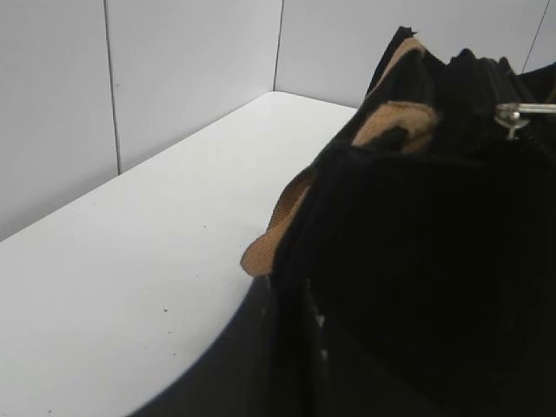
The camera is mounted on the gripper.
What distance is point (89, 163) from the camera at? It's 17.4 in away.
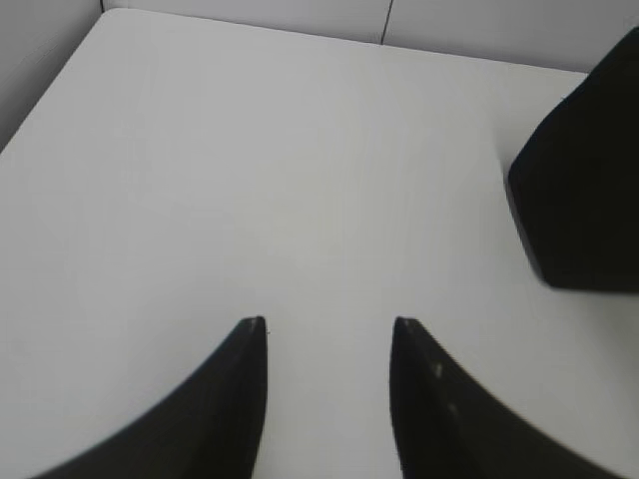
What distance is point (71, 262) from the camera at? It's 16.0 in away.
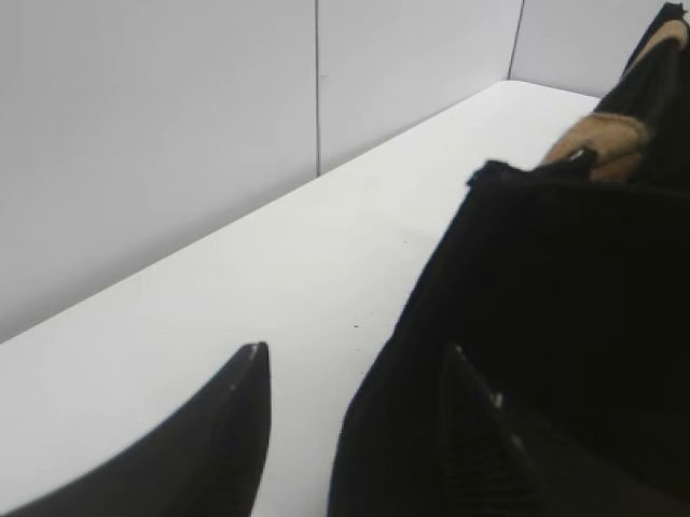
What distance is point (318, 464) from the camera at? It's 10.3 in away.
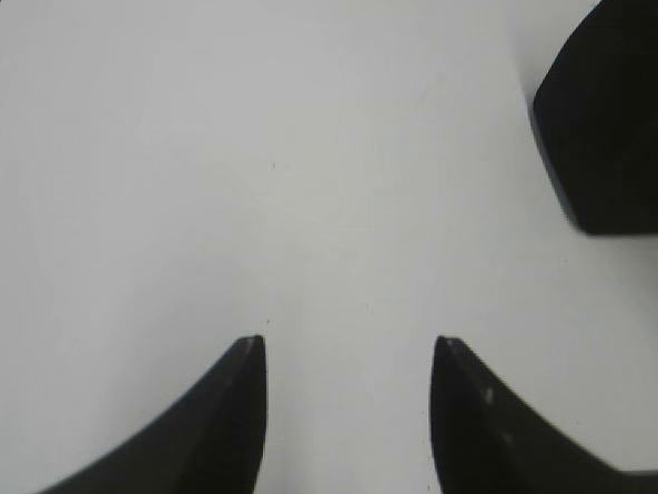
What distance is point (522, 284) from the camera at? It's 16.0 in away.
